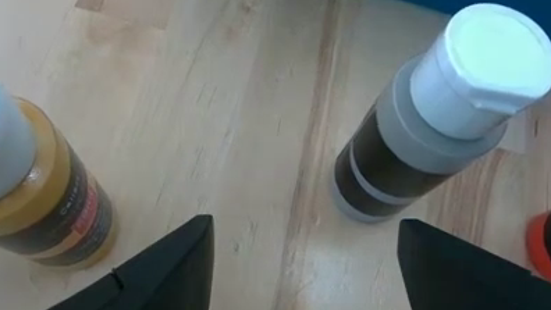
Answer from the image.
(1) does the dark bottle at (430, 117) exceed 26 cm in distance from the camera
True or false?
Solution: False
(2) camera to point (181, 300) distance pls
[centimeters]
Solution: 8.0 cm
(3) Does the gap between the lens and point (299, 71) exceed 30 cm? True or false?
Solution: False
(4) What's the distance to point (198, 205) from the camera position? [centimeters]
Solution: 18.2 cm
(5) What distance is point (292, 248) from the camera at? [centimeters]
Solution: 18.0 cm
